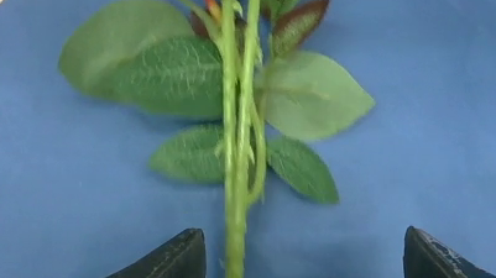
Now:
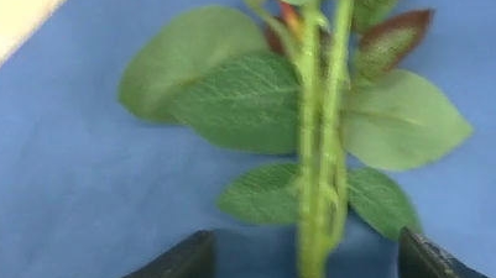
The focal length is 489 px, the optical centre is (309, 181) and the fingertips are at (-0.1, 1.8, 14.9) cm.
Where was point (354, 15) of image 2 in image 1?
[266, 3]
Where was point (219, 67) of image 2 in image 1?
[150, 48]
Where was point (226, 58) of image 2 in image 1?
[156, 41]
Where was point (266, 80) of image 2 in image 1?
[190, 58]
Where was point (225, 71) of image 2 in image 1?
[155, 50]
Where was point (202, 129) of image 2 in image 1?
[135, 99]
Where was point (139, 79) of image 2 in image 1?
[79, 53]
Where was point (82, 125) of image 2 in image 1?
[26, 101]
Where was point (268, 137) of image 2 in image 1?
[194, 105]
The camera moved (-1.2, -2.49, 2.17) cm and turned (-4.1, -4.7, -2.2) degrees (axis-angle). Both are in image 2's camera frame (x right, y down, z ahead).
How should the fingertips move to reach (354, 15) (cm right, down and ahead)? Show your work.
In image 1: (266, 3)
Lens distortion: small
Without the rotation = (266, 3) rotated by (4.1, 4.7, 2.2) degrees = (313, -38)
Shift in y = -38 - 15 = -53 px
Pixels from centre = -38 - 181 = -219 px
Depth = (focal length * move down - pixels from centre * move ahead) / shift = (489 * (-2.49) - (-219) * 2.17) / (-53) = (-1217.61 - (-475.23)) / (-53) = -742.38 / (-53) = 14.0 cm
Right of the camera = (x - centre x) * depth / focal length = (354 - 309) * 14.0 / 489 = 1.3 cm
Down from the camera = (y - centre y) * depth / focal length = (15 - 181) * 14.0 / 489 = -4.8 cm
Offset = (right, down, depth) - fingertips = (1.3, -4.8, 14.0) - (-0.1, 1.8, 14.9) = (1.4, -6.6, -0.9) cm
Between the fingers? no
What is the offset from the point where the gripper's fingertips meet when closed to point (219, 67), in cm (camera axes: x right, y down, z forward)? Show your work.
In image 1: (150, 48)
Lens distortion: small
Without the rotation = (150, 48) rotated by (4.1, 4.7, 2.2) degrees = (196, 8)
Shift in y = 8 - 67 = -59 px
Pixels from centre = 8 - 181 = -173 px
Depth = (focal length * move down - pixels from centre * move ahead) / shift = (489 * (-2.49) - (-173) * 2.17) / (-59) = (-1217.61 - (-375.41)) / (-59) = -842.2 / (-59) = 14.3 cm
Right of the camera = (x - centre x) * depth / focal length = (219 - 309) * 14.3 / 489 = -2.6 cm
Down from the camera = (y - centre y) * depth / focal length = (67 - 181) * 14.3 / 489 = -3.3 cm
Offset = (right, down, depth) - fingertips = (-2.6, -3.3, 14.3) - (-0.1, 1.8, 14.9) = (-2.5, -5.1, -0.6) cm
Between the fingers? no
